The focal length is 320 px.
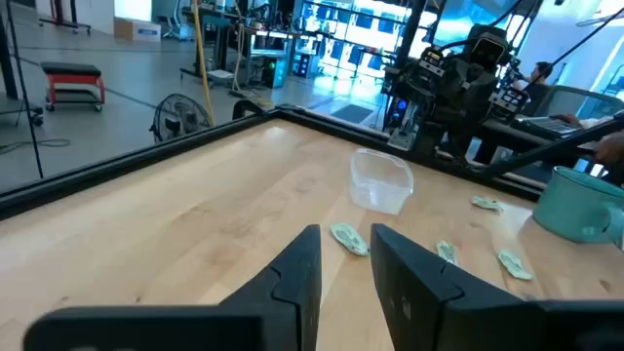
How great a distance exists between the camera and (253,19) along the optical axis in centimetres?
451.2

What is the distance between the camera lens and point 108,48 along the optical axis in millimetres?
4987

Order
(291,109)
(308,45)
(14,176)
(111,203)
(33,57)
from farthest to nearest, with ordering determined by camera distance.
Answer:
(308,45)
(33,57)
(14,176)
(291,109)
(111,203)

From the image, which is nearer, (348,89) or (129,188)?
(129,188)

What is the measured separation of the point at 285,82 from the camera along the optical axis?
527.2 centimetres

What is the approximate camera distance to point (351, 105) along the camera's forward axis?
4.914 metres

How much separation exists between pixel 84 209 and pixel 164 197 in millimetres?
79

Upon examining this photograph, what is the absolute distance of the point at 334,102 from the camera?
4.822 metres

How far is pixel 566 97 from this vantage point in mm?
2354

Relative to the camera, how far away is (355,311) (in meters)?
0.286

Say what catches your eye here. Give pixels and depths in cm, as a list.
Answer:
- teal mug (583, 203): 49.7 cm

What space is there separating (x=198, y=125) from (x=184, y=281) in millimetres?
1575

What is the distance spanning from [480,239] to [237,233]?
347 mm

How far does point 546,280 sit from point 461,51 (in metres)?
0.402

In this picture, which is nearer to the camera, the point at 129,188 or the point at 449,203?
the point at 129,188

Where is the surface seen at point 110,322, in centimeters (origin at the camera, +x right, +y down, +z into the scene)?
(-2.3, 1.6, 3.5)

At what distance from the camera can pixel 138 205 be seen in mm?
353

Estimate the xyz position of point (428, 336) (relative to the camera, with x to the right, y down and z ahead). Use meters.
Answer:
(0.023, 0.032, 0.064)
